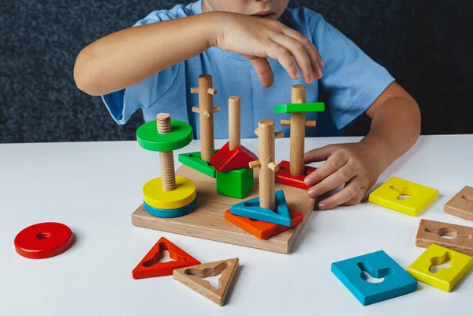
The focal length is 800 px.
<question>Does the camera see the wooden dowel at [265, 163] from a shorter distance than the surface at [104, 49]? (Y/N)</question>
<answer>Y</answer>
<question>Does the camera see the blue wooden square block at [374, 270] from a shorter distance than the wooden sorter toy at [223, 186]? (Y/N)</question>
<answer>Y</answer>
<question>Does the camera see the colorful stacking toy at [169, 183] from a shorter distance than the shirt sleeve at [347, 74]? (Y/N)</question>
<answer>Y</answer>
